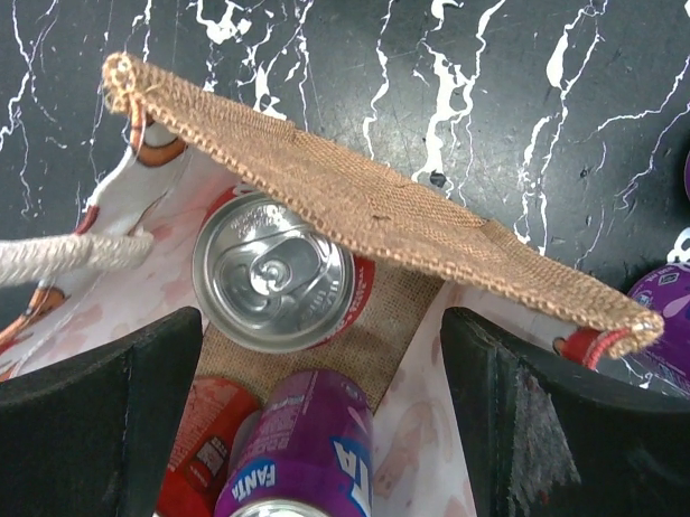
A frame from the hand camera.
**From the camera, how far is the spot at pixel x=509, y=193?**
0.244 m

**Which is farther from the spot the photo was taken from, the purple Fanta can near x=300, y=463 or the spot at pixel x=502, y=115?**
the spot at pixel x=502, y=115

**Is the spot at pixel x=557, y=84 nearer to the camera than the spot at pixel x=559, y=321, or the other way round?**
the spot at pixel x=559, y=321

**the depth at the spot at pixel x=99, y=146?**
0.256 m

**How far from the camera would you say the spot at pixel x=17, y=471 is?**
0.062 m

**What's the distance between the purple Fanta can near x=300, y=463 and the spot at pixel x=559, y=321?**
0.113 m

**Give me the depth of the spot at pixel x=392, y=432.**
0.243 m

